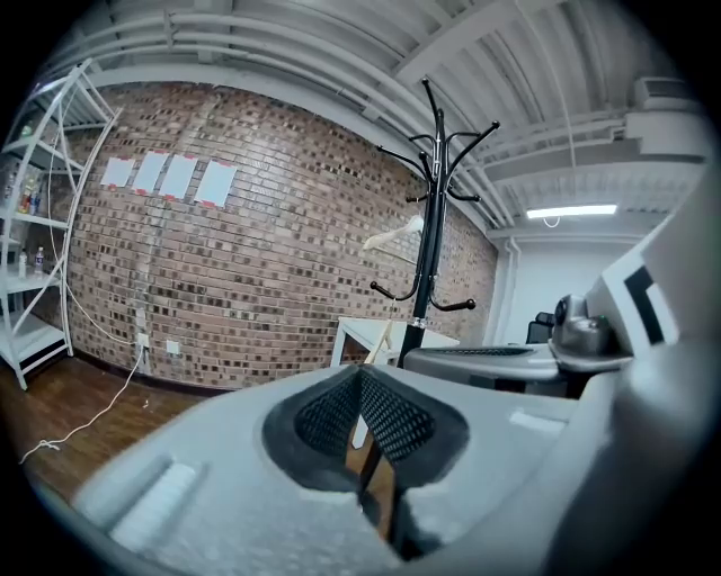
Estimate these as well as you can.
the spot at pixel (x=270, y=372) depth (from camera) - 106 cm
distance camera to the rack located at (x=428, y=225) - 41 cm
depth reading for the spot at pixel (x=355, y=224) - 130 cm
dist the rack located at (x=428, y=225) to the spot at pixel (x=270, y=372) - 132 cm
